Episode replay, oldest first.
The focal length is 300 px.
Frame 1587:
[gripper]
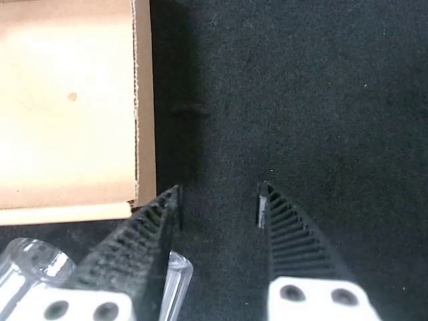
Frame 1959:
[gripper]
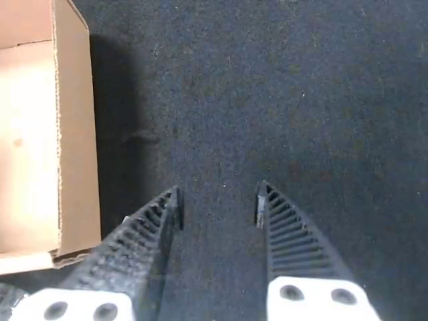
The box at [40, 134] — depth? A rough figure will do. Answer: 195 millimeters
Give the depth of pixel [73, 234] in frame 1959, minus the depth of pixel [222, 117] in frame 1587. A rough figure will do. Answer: -46 millimeters
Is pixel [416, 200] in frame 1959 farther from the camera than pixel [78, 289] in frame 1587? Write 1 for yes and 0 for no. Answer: 1
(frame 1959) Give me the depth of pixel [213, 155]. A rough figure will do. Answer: 189 millimeters
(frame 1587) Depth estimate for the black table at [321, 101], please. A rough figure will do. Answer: 182 millimeters
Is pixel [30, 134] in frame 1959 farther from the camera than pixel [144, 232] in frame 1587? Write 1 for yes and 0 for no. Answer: 1
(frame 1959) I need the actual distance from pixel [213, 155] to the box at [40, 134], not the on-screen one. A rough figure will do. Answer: 111 millimeters
